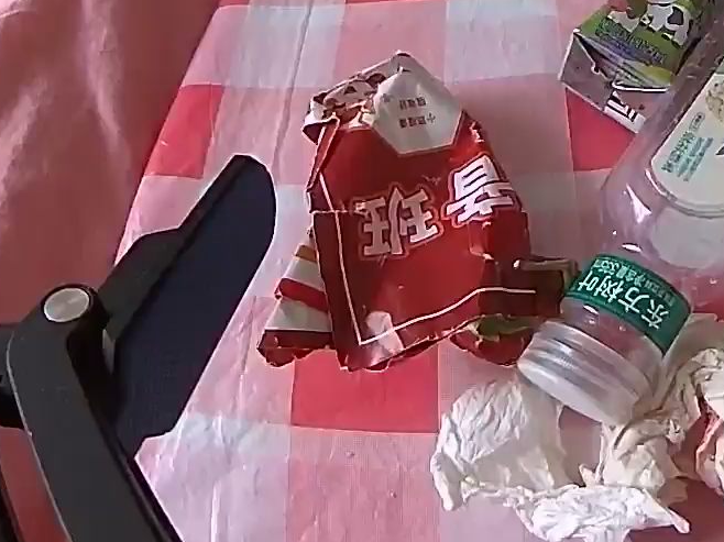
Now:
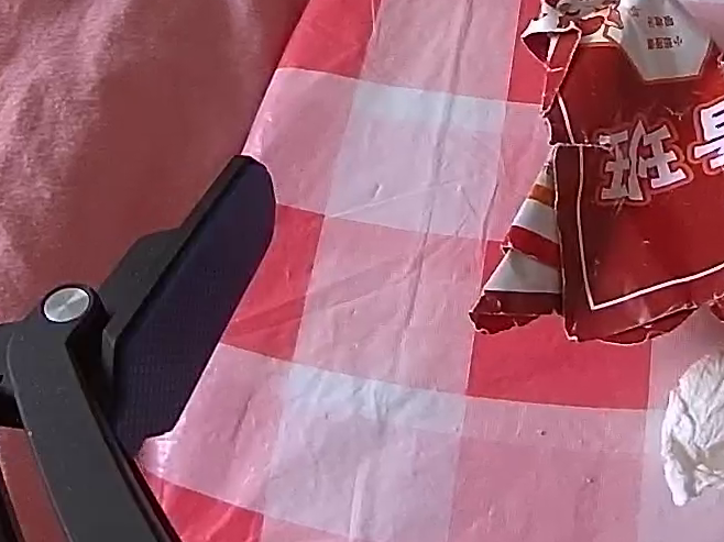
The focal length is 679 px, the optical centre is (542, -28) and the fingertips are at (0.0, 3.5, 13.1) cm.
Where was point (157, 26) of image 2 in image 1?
[49, 152]
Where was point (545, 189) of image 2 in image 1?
[308, 249]
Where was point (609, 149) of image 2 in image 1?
[365, 213]
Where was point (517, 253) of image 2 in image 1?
[287, 299]
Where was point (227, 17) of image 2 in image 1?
[102, 140]
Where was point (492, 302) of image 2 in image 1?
[271, 339]
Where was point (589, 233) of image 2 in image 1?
[354, 283]
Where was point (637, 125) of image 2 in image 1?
[394, 192]
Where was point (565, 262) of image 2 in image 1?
[331, 306]
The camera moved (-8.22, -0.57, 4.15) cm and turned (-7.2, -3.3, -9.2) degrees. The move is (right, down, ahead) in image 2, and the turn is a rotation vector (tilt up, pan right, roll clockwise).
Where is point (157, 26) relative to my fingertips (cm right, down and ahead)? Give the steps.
In image 1: (49, 152)
Lens distortion: too large to triangulate
Depth ≈ 23.5 cm
Right of the camera ≈ -15.1 cm
Down from the camera ≈ 2.1 cm
From the fingertips = (right, down, depth) − fingertips = (-15.1, 2.1, 23.5) − (0.0, 3.5, 13.1) = (-15.1, -1.4, 10.4) cm
If I closed now, would that point be between the fingertips? no
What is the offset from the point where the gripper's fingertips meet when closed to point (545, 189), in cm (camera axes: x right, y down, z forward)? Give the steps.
In image 1: (308, 249)
Lens distortion: too large to triangulate
Depth ≈ 18.6 cm
Right of the camera ≈ 0.1 cm
Down from the camera ≈ 6.2 cm
From the fingertips = (right, down, depth) − fingertips = (0.1, 6.2, 18.6) − (0.0, 3.5, 13.1) = (0.1, 2.7, 5.5) cm
If I closed now, would that point be between the fingertips? no
